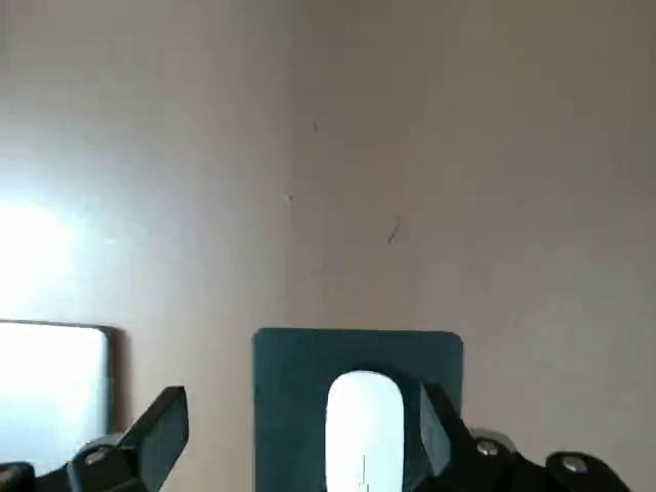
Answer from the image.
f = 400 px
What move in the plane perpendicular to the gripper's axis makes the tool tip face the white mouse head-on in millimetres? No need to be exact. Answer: 34mm to the right and 69mm down.
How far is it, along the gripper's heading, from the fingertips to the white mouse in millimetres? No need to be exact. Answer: 121mm more.
